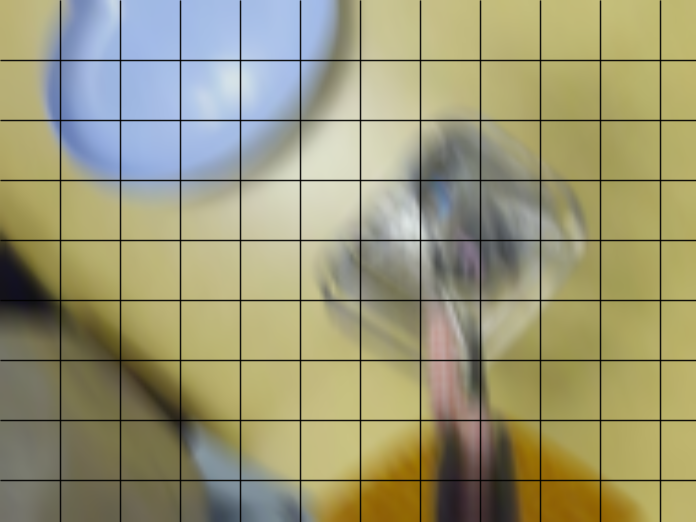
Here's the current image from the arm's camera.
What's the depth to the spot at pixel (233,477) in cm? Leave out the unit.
120.8
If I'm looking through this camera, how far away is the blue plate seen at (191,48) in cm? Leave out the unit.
28.1
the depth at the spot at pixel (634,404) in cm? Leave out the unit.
29.2
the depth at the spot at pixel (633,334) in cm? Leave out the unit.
28.1
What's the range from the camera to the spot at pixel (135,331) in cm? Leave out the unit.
34.9
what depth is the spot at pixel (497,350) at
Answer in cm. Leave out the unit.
30.0
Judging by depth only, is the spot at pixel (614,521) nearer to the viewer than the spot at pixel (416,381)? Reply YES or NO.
YES
